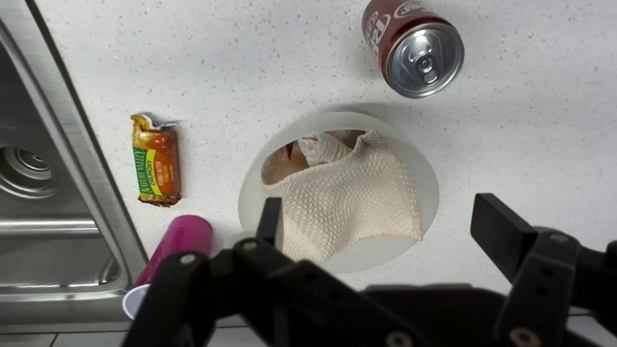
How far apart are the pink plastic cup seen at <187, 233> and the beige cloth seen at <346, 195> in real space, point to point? 23.7 cm
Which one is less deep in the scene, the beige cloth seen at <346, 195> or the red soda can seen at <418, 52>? The red soda can
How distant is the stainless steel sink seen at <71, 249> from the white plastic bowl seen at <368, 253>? 42.8 cm
